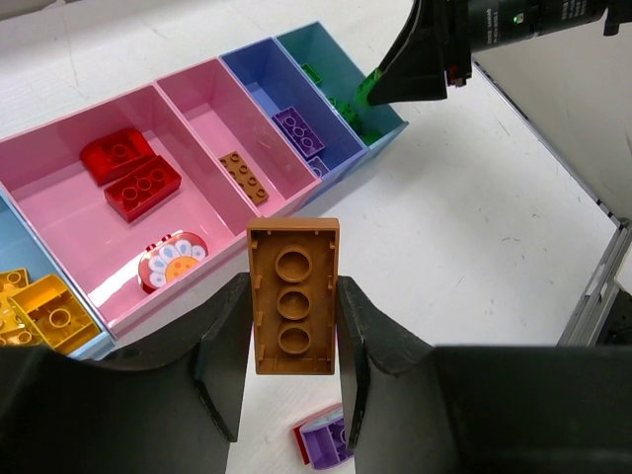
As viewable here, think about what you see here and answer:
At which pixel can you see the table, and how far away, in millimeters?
(474, 237), 529 millimeters

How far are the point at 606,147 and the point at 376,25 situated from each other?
0.466 metres

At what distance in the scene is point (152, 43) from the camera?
0.454 m

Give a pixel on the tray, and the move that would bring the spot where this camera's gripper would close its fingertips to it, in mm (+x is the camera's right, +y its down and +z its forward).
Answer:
(58, 211), offset (-222, -43, 200)

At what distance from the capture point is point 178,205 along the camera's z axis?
1.285ft

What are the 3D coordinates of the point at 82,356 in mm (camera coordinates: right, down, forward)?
(-159, 82, 270)

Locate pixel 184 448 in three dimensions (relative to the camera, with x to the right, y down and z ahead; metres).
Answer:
(-0.023, 0.039, 0.071)

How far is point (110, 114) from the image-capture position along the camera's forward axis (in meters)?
0.345

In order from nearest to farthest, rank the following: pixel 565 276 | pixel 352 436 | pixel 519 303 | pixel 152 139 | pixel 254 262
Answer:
1. pixel 352 436
2. pixel 254 262
3. pixel 152 139
4. pixel 519 303
5. pixel 565 276

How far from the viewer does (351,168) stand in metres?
0.447

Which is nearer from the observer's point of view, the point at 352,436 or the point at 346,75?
the point at 352,436

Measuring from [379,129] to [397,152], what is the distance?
0.217 feet

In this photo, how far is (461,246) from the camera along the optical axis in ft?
1.691

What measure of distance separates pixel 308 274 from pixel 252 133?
31.2cm

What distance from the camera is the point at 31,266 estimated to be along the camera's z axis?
1.070ft

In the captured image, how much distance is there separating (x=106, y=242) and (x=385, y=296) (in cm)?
29.7

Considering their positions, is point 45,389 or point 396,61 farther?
point 396,61

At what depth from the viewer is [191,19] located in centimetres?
48.7

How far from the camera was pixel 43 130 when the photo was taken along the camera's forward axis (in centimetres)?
30.7
